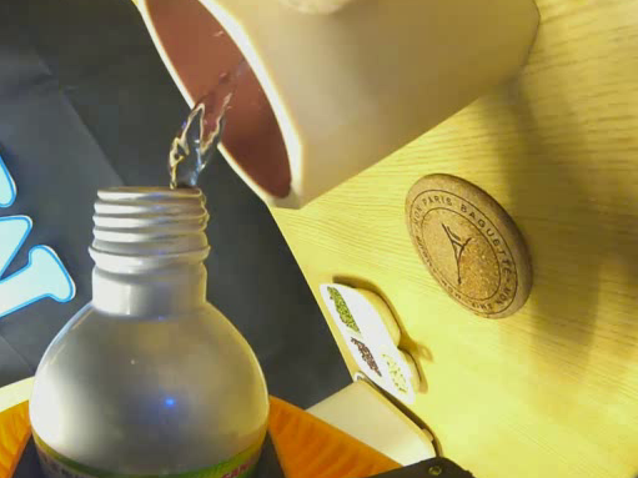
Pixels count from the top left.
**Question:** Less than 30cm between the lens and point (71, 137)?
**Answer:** Nope.

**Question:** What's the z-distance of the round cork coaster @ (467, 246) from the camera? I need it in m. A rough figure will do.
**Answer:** 0.20m.

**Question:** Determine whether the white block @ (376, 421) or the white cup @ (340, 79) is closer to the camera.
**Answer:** The white cup.

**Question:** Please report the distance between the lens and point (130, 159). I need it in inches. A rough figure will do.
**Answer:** 21in.

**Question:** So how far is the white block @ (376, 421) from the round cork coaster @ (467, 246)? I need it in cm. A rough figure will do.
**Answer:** 31cm.

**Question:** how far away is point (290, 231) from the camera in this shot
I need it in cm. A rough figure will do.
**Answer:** 46cm.

